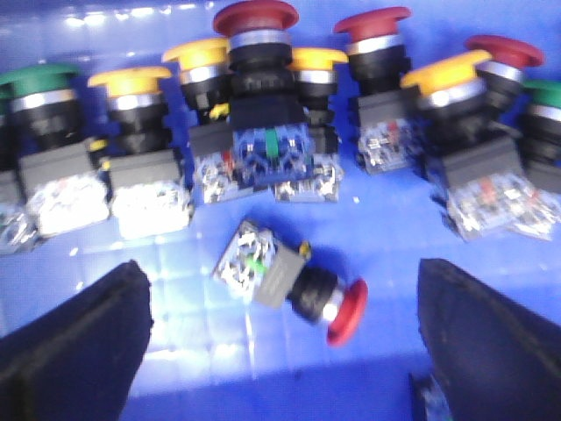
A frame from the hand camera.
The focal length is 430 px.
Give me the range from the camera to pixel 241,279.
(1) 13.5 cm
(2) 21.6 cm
(2)
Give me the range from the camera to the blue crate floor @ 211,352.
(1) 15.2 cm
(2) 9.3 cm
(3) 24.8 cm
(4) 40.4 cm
(3)
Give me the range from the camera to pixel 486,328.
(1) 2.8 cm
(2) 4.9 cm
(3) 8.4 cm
(3)
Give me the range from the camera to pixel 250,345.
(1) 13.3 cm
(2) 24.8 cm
(2)
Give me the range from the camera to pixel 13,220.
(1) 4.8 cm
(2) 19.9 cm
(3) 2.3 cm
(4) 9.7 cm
(2)
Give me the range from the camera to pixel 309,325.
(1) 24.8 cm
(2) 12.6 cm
(1)
